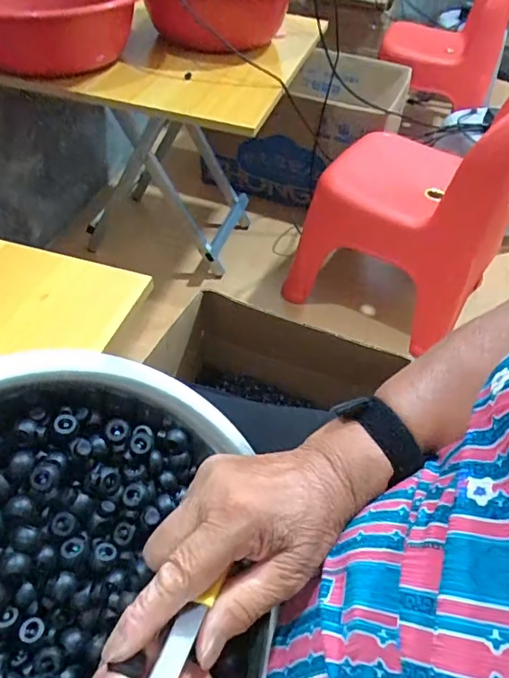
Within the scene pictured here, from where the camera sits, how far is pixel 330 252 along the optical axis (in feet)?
3.562

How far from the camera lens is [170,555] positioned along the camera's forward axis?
0.842ft

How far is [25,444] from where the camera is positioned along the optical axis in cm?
32.9

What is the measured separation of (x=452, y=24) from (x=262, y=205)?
1.087 metres

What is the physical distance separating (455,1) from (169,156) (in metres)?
1.315

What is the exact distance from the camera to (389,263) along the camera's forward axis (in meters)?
1.073

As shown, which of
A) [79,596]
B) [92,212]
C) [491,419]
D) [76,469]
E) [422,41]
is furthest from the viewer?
[422,41]

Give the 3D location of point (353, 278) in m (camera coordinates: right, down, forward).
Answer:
(0.229, -0.139, 1.163)

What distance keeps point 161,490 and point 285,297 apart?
915 millimetres

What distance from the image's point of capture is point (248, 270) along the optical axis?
127.6 cm

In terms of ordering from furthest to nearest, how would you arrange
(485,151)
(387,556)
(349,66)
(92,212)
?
(349,66) → (92,212) → (485,151) → (387,556)

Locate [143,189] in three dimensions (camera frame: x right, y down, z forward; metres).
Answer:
(-0.313, -0.424, 1.440)

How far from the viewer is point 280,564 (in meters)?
0.260

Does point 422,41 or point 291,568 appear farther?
point 422,41

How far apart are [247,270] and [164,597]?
1.074 m

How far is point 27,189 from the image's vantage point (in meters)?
1.086

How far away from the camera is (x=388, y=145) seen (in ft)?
3.730

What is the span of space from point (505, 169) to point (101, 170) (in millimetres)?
1043

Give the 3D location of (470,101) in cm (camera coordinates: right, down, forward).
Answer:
(95.3, -104.5, 219.0)

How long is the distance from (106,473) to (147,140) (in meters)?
0.868

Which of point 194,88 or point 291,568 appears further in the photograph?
point 194,88

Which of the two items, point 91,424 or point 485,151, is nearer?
point 91,424

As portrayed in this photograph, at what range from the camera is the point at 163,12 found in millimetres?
858
